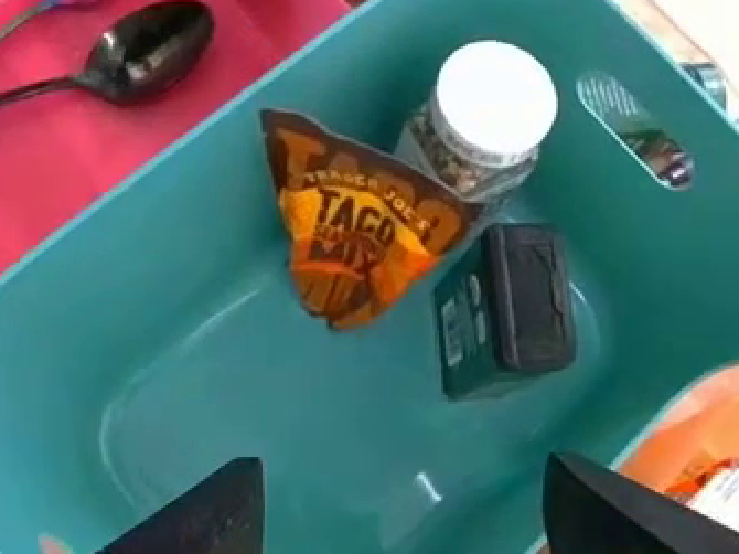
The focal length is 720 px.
If a scanner swept across the photo starting from its left edge, which would it reach first, the white-lidded jar at <488, 102> or the orange taco seasoning packet at <354, 243>? Format: JSON -> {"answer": "the orange taco seasoning packet"}
Which direction, left or right in the image, do you nudge the orange taco seasoning packet at <354, 243> to move it farther from the white-lidded jar at <488, 102>? Format: JSON -> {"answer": "left"}
